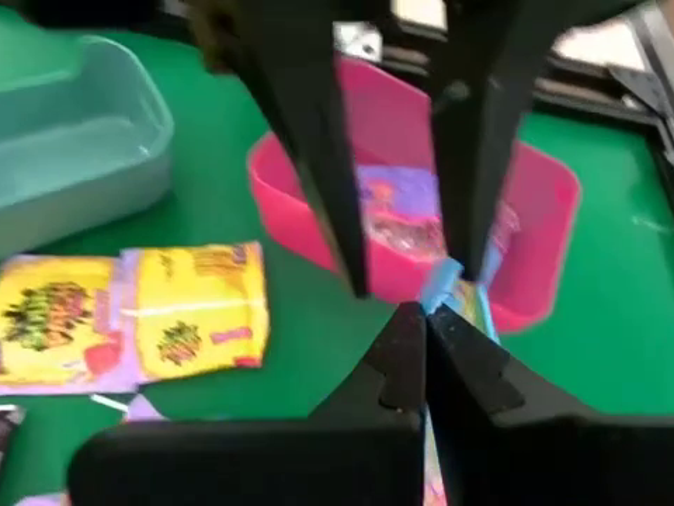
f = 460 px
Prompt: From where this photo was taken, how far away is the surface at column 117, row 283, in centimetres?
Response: 27.5

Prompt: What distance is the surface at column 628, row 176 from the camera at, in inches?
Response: 15.9

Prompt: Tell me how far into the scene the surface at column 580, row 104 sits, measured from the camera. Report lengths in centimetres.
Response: 41.4

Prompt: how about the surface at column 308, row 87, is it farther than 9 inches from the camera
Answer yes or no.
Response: no

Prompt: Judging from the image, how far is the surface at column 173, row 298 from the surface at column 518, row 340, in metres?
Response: 0.224

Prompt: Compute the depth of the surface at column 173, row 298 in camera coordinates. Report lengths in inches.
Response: 10.8

